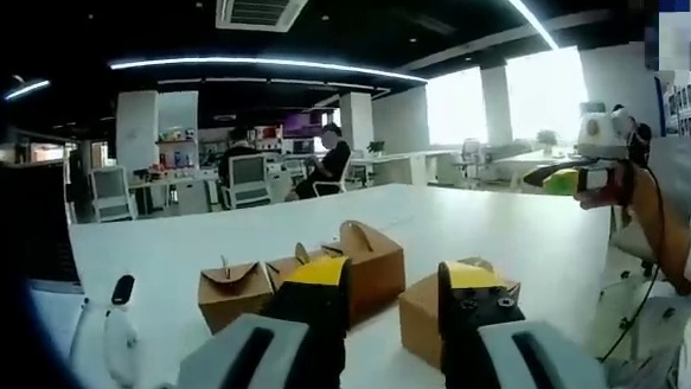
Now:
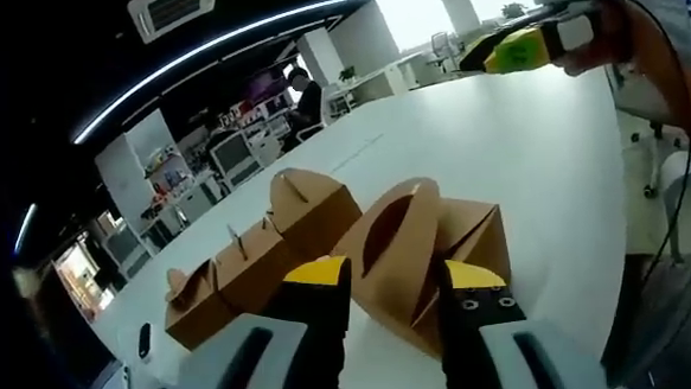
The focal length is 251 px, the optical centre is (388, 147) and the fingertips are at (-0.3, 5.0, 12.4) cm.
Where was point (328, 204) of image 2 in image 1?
[385, 259]
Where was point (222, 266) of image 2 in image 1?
[279, 273]
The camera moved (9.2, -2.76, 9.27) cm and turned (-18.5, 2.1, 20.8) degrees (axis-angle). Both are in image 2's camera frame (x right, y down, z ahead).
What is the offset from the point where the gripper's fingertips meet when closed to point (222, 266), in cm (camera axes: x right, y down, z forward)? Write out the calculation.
Same point in image 1: (279, 273)
Lens distortion: too large to triangulate
Depth ≈ 21.3 cm
Right of the camera ≈ -18.7 cm
Down from the camera ≈ 13.4 cm
From the fingertips = (right, down, depth) − fingertips = (-18.7, 13.4, 21.3) − (-0.3, 5.0, 12.4) = (-18.4, 8.4, 8.9) cm
Is that point where the fingertips would close? no
